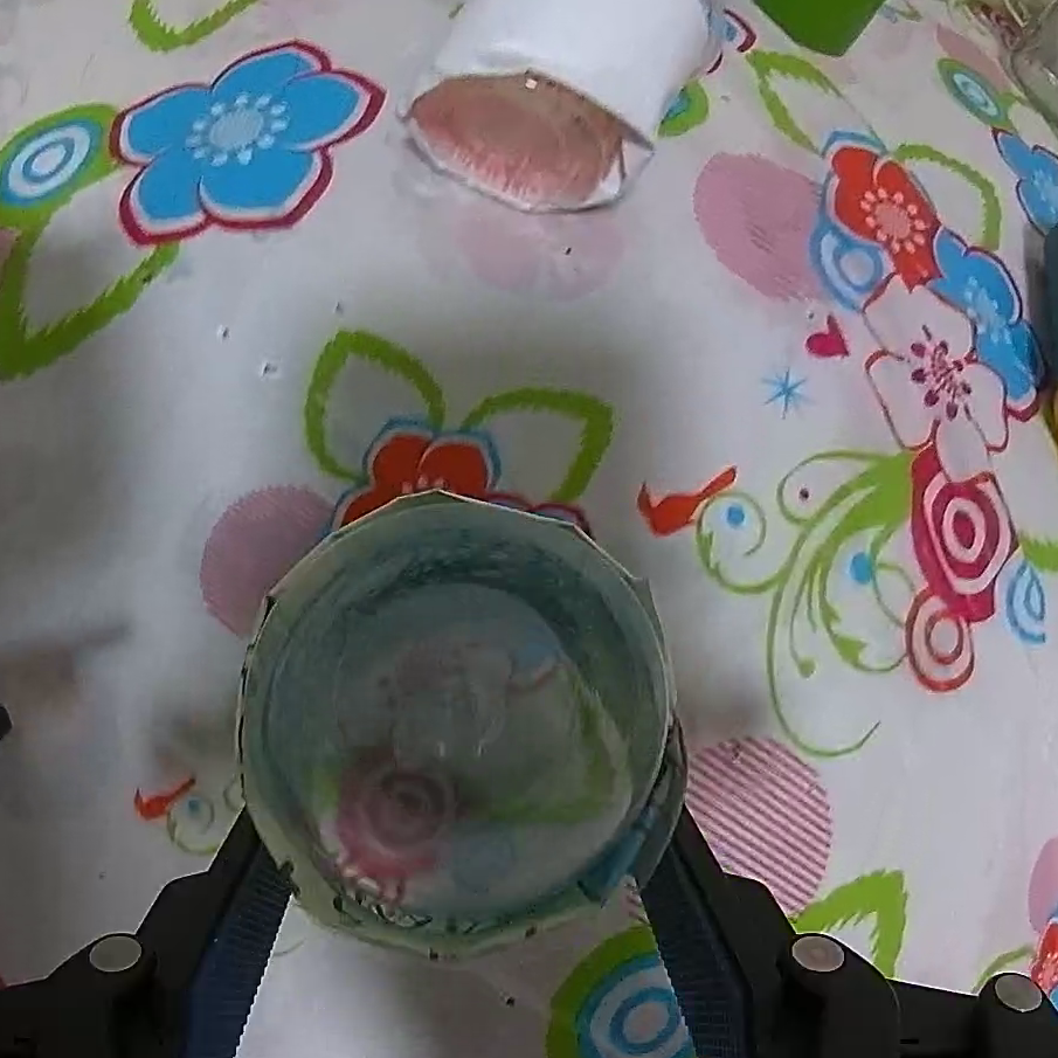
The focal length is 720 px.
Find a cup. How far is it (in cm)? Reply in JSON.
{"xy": [460, 719], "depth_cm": 8.3}
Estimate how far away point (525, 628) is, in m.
0.09
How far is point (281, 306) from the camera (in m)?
0.17
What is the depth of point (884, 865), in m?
0.17
